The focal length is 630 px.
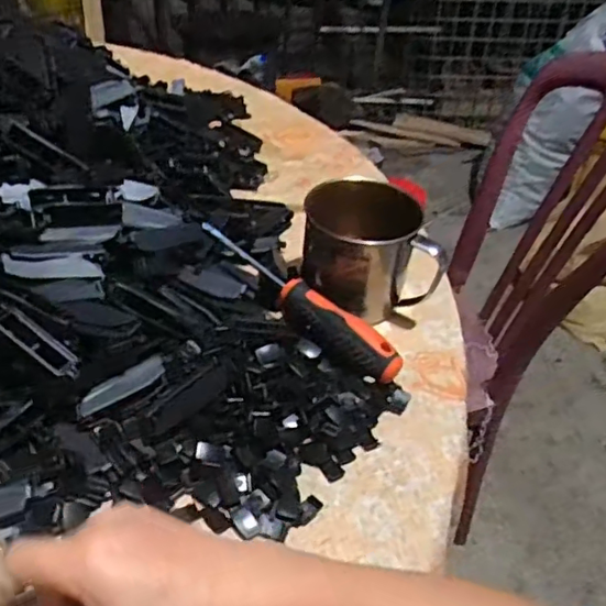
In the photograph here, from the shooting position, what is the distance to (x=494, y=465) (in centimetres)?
131.3

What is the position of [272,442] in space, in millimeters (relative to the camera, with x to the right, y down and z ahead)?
(-21, 95, 425)

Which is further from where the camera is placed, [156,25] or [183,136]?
[156,25]

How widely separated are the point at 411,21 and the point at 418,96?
20.7cm

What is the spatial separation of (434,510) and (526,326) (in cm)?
50.8

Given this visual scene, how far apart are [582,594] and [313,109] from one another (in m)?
1.482

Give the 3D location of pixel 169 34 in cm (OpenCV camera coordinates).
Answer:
(-42.5, -84.6, 204.9)

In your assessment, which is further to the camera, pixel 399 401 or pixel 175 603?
pixel 399 401

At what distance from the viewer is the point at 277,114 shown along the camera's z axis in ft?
2.597

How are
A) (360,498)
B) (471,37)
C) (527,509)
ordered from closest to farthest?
(360,498) < (527,509) < (471,37)

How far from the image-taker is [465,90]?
6.291 ft

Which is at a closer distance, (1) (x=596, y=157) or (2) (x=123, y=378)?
(2) (x=123, y=378)

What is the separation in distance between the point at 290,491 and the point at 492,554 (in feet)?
2.935

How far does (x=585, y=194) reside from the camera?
0.789 m

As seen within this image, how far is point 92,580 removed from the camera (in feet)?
0.855

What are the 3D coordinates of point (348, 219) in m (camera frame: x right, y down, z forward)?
(0.034, -0.064, 0.504)

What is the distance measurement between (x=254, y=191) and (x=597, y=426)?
3.243 ft

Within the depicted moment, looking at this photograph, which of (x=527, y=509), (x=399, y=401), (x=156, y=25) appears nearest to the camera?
(x=399, y=401)

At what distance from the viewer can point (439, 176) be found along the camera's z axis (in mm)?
1825

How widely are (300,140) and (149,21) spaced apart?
1.558 metres

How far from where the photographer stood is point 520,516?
1.273m

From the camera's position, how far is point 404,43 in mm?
1995

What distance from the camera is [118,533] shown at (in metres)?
0.277
